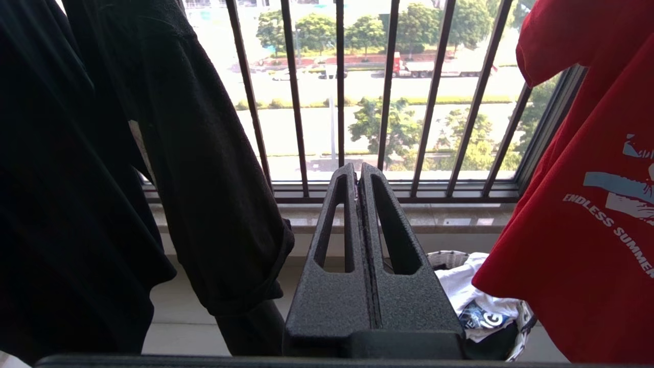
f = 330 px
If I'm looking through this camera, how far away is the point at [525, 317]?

71.0 centimeters

